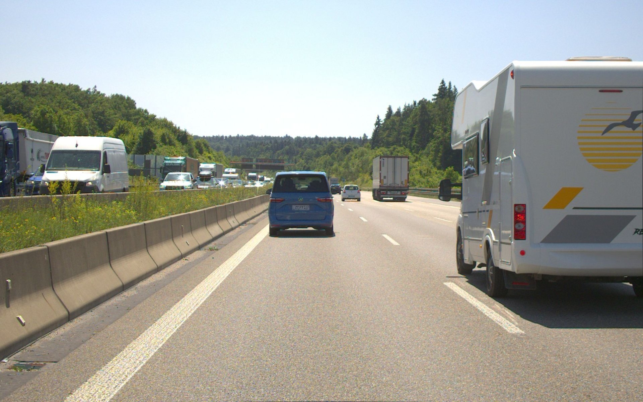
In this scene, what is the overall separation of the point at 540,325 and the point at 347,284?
5.07 meters

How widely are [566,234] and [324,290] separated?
482cm

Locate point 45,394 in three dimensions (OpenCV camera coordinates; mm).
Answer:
(-1912, 1365, 8004)

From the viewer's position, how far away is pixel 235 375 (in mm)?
9002

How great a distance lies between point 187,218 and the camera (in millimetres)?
24136

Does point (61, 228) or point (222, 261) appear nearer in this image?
point (61, 228)

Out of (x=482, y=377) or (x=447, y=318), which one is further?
(x=447, y=318)

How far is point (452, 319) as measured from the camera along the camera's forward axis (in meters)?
12.7

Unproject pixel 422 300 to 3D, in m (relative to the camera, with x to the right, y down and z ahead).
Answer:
(1.30, 1.31, 14.57)

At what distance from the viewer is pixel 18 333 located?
10283mm

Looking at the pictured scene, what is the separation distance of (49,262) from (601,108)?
238 inches

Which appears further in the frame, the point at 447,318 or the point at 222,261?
the point at 222,261

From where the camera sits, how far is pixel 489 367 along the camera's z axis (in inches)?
370

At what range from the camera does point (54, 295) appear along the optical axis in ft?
39.9

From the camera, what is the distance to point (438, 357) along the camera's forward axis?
989cm

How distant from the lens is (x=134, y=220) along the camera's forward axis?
731 inches

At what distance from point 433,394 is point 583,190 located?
453 cm

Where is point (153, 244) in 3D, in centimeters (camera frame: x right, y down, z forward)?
(-279, 80, 1927)

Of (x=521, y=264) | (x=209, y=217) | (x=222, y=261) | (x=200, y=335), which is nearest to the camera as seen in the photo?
(x=200, y=335)

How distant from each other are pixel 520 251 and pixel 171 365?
221 inches

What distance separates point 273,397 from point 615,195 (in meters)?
5.46

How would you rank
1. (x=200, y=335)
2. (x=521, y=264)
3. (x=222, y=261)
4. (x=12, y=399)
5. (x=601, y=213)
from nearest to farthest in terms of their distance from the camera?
(x=12, y=399), (x=200, y=335), (x=601, y=213), (x=521, y=264), (x=222, y=261)

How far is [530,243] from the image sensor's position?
12973 mm
